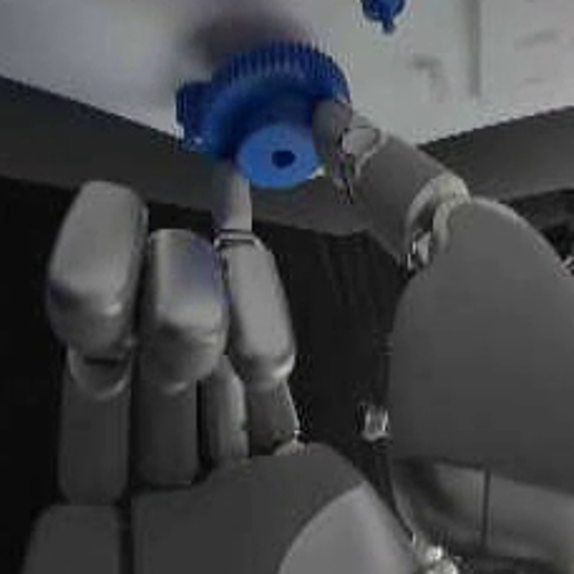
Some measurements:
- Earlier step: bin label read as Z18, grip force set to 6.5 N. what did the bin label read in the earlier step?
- Z18
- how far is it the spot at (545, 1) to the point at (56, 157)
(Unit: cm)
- 27.3 cm
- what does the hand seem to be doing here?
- Grasping or handling a blue part
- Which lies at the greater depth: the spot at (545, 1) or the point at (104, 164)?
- the point at (104, 164)
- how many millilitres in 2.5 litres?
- 2500 mL
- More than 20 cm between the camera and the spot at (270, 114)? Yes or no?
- no
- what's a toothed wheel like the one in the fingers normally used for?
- Transmitting rotation between parts
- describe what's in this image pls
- A grey robotic hand holds a blue toothed part between its thumb and a finger, near a white surface with another small blue item at the top.
